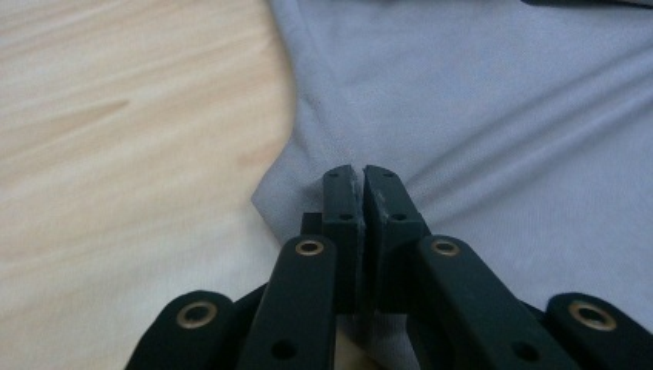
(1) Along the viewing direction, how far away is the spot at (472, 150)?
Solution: 10.9 cm
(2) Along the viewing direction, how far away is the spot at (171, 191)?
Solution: 12.3 cm
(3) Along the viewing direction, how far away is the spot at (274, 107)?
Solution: 14.2 cm
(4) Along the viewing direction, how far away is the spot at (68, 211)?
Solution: 12.1 cm
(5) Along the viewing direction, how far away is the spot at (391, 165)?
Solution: 10.8 cm
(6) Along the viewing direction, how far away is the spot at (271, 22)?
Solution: 17.2 cm
